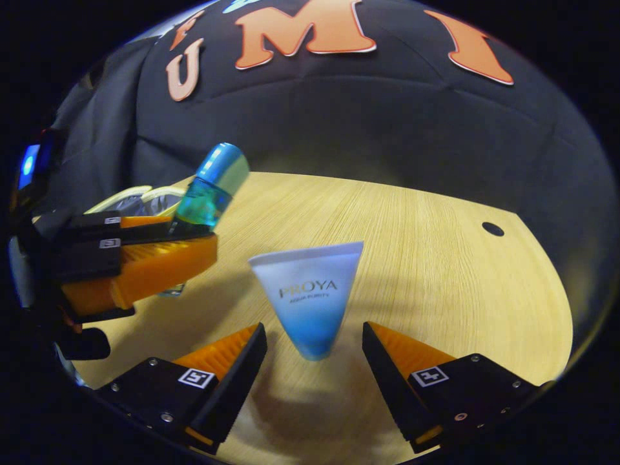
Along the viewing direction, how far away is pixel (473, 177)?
About 13.5 in
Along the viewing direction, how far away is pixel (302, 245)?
About 11.2 in
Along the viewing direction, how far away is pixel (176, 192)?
About 13.9 in
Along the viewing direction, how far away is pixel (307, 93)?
About 14.3 in
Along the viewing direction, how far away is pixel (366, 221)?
About 12.9 in
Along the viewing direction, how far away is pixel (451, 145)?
About 12.7 in
